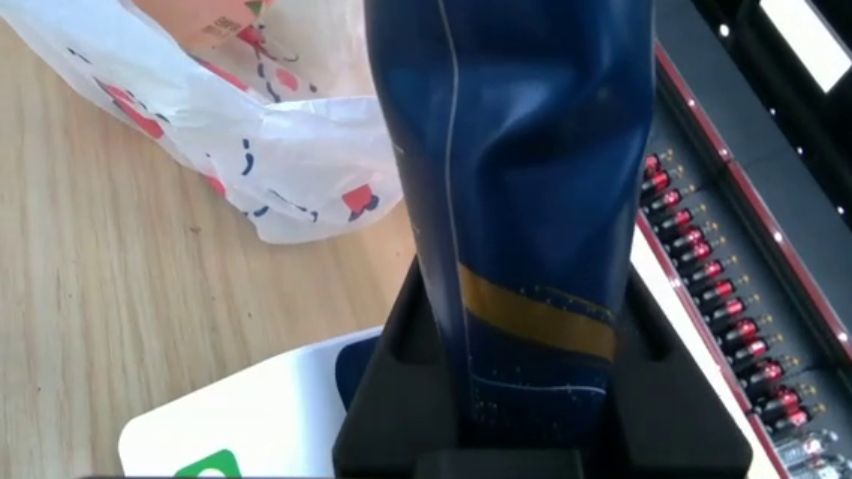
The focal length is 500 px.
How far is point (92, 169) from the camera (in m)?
0.167
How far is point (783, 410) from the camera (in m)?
1.486
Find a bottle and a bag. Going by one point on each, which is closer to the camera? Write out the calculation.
Bottle: pixel (803, 446), depth ≈ 145.2 cm
Bag: pixel (291, 147), depth ≈ 14.5 cm
Depths: 14.5 < 145.2
Answer: bag
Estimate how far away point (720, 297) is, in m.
1.612
